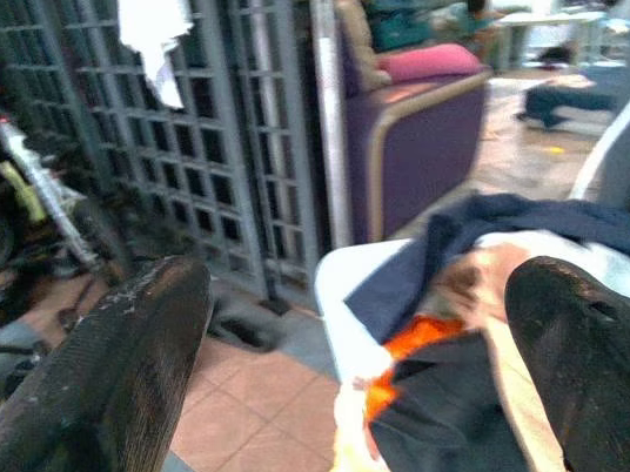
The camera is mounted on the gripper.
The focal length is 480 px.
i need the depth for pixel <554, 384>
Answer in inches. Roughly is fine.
Somewhere near 3 in.
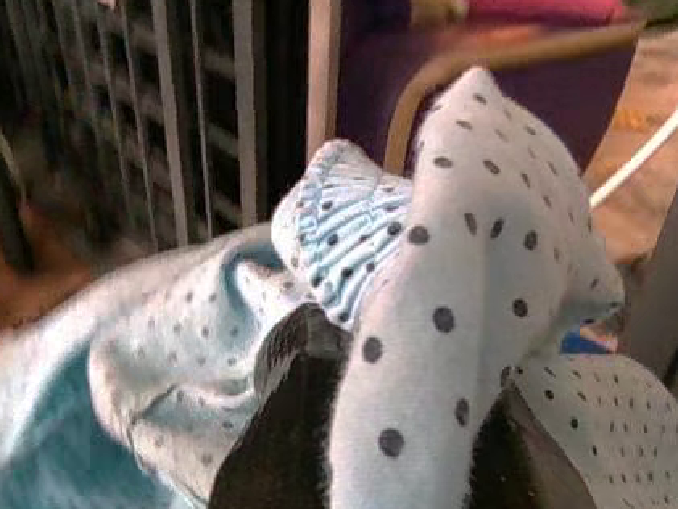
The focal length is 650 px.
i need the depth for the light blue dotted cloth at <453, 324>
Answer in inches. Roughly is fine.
Somewhere near 2 in.
